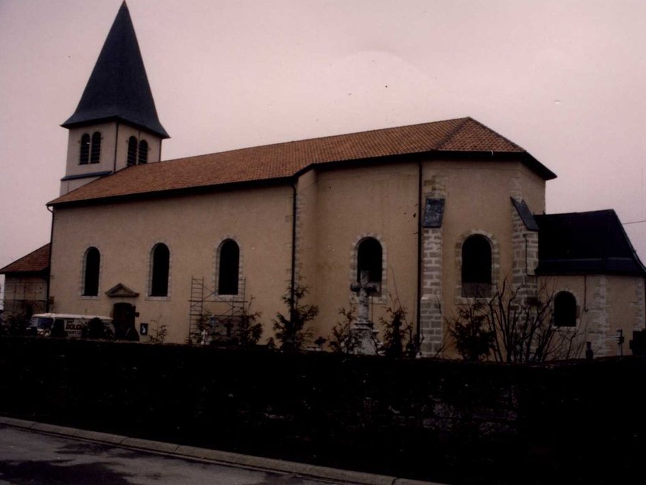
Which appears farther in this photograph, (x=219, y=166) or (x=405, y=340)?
(x=219, y=166)

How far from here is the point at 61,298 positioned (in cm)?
2870

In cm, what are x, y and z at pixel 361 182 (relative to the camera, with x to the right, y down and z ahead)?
(146, -225, 2269)

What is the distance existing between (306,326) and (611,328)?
10.3 metres

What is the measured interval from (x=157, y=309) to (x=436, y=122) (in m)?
14.1

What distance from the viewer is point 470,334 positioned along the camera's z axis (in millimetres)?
16502

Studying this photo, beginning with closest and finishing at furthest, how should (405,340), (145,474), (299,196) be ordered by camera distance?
(145,474), (405,340), (299,196)

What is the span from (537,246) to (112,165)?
2306 centimetres

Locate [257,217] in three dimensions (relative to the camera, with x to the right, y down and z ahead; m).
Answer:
(-2.59, -0.97, 23.66)

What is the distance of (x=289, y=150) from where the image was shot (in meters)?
27.1

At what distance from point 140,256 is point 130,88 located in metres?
12.7

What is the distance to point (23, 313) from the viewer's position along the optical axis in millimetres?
29829

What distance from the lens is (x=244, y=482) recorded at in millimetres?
6691

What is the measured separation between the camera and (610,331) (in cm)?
1941

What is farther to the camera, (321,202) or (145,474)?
(321,202)

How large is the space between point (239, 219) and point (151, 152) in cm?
1396

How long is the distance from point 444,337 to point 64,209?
65.9ft

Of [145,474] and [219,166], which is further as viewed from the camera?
[219,166]

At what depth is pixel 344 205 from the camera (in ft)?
75.3

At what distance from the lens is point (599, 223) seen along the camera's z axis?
21282 millimetres

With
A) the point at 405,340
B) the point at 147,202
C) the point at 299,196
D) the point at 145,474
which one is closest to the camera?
the point at 145,474

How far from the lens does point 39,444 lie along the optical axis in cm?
826

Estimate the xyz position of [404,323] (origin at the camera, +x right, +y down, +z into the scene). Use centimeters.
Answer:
(273, 275, 2038)
